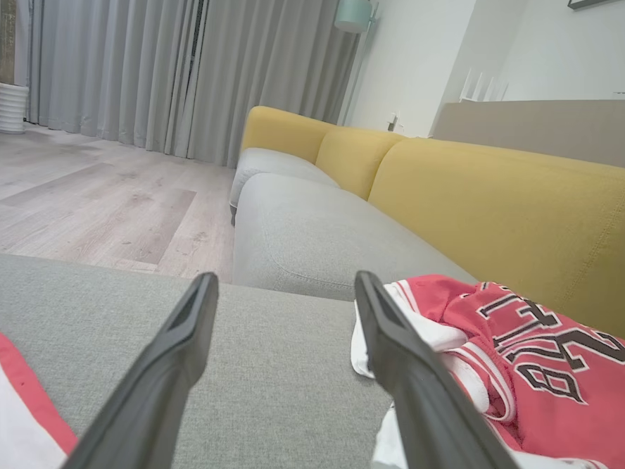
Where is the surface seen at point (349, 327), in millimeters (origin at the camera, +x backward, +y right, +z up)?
(-389, 41, -106)

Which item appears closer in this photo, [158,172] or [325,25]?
[158,172]

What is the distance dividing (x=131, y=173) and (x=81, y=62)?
64.77 inches

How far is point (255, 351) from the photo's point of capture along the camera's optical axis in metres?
0.296

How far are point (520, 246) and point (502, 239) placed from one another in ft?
0.191

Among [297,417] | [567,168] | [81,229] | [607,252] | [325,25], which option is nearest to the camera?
[297,417]

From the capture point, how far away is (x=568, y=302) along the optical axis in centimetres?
72.8

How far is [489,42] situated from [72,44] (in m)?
3.325

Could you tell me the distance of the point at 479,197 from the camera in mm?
1010

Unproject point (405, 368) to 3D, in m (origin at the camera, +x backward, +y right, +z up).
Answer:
(-0.071, 0.019, -0.028)

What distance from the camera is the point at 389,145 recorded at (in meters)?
1.726

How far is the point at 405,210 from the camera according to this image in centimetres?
137.4

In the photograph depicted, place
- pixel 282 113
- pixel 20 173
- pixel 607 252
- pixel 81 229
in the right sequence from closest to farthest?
pixel 607 252 < pixel 81 229 < pixel 20 173 < pixel 282 113

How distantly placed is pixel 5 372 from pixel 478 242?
39.33 inches

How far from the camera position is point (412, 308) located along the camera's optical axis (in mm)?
369

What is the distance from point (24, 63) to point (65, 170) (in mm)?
1826

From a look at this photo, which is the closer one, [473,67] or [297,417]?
[297,417]

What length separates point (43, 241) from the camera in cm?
109.1

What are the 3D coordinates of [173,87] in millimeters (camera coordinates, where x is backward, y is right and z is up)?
(-3228, -1320, 1395)

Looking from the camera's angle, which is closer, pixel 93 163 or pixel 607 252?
pixel 607 252

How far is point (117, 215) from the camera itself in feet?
4.919

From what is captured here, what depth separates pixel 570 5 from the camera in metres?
1.545

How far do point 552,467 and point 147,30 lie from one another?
150.57 inches
